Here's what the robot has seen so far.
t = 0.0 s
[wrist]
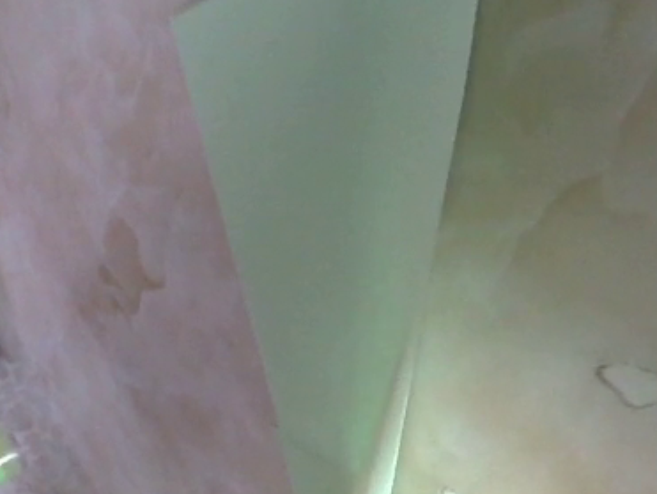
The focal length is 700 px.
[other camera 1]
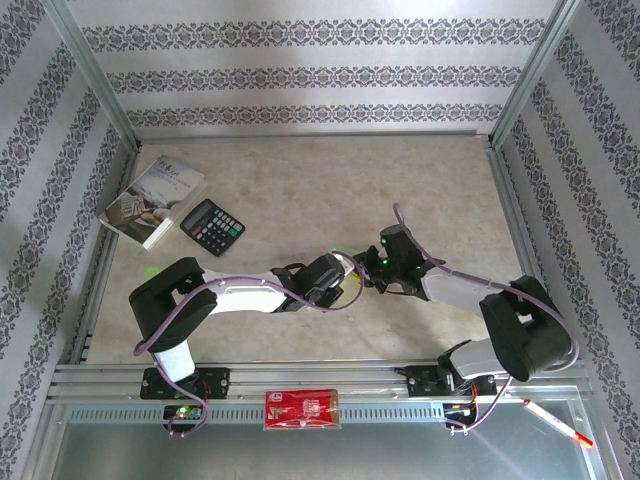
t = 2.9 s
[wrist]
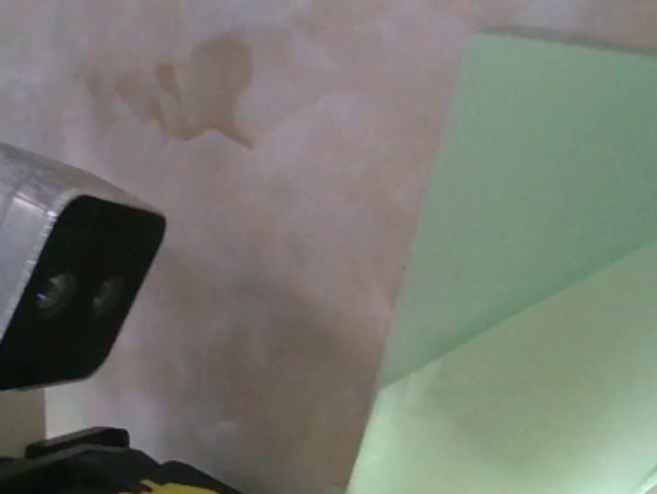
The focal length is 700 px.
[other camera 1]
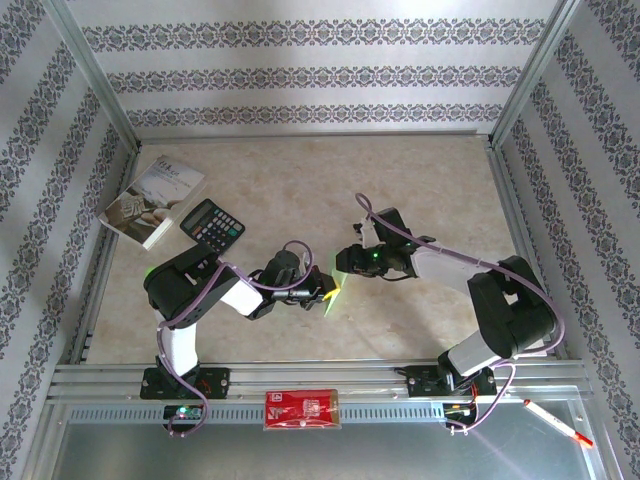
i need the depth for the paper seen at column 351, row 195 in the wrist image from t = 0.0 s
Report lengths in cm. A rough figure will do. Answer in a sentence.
The camera is 13 centimeters from the paper seen at column 351, row 195 in the wrist image from t = 0.0 s.
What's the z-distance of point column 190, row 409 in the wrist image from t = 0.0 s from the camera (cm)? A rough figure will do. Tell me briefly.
Somewhere near 22 centimeters.
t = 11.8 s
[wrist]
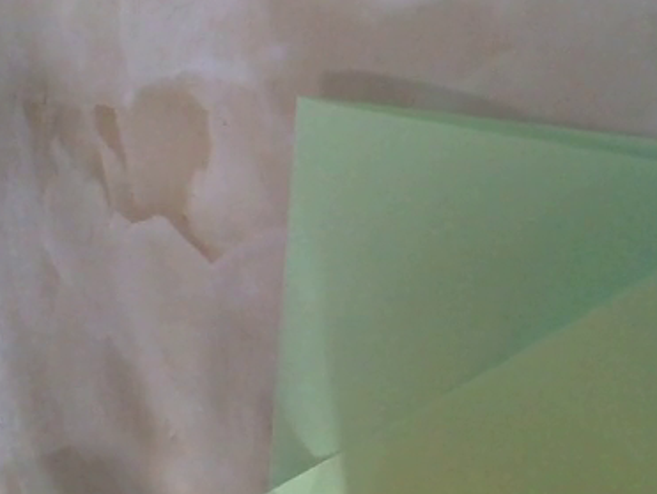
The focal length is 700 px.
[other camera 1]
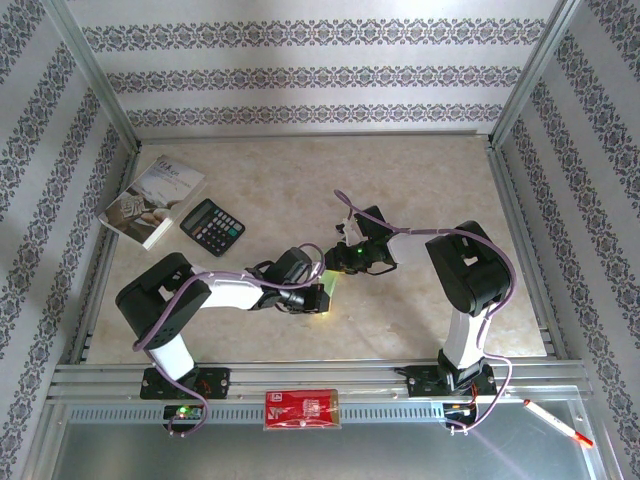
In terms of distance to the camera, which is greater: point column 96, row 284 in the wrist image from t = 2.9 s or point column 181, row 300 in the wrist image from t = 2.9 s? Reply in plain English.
Point column 181, row 300 in the wrist image from t = 2.9 s, by depth.
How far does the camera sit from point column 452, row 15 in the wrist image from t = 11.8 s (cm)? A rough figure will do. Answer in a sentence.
It's roughly 8 centimeters from the lens.
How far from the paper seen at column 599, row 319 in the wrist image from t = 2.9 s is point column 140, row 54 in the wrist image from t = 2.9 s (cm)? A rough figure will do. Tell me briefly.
Estimated: 15 centimeters.
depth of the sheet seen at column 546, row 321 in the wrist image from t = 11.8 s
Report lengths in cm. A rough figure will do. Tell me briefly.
Around 7 centimeters.
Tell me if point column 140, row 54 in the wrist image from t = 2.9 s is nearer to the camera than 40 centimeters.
Yes.
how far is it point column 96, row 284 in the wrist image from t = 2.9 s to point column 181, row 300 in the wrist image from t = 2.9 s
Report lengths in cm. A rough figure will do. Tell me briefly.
approx 5 centimeters
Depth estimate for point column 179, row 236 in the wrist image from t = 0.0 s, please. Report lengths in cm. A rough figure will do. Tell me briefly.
Depth: 18 centimeters.
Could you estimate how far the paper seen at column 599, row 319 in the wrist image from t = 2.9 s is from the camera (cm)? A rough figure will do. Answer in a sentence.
I'd estimate 12 centimeters.
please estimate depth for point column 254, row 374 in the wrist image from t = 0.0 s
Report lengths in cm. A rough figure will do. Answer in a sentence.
Point column 254, row 374 in the wrist image from t = 0.0 s sits about 18 centimeters away.
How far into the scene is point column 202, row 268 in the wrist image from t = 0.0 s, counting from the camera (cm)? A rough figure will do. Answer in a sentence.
It's about 18 centimeters away.
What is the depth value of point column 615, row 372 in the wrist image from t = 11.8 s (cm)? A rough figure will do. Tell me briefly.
7 centimeters.
